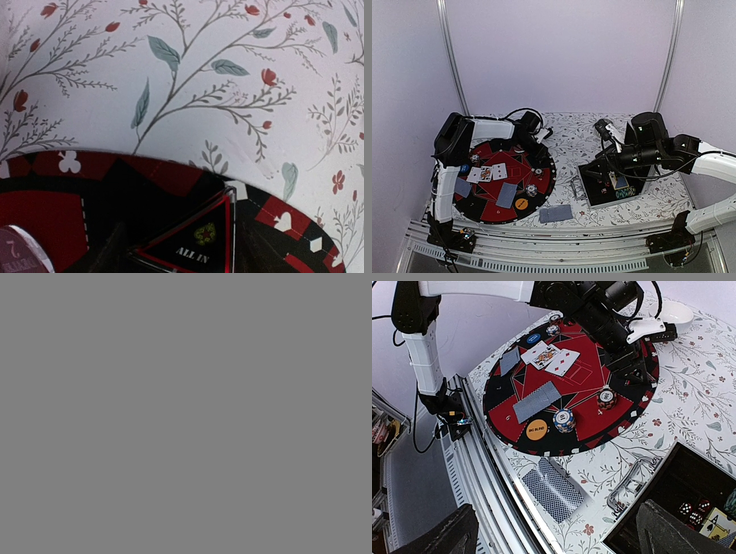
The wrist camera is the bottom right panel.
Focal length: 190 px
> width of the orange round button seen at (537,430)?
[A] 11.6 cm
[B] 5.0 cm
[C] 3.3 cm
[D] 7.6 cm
B
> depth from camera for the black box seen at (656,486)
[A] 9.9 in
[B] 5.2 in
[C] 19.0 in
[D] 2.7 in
A
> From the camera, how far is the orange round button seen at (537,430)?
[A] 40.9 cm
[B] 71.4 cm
A
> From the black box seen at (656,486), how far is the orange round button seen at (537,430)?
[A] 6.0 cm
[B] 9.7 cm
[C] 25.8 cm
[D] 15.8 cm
C
